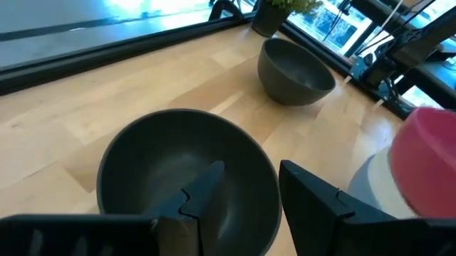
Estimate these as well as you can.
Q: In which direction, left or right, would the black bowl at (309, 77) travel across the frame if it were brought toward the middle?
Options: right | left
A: left
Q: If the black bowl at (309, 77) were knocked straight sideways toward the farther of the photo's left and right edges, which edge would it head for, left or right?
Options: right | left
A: left
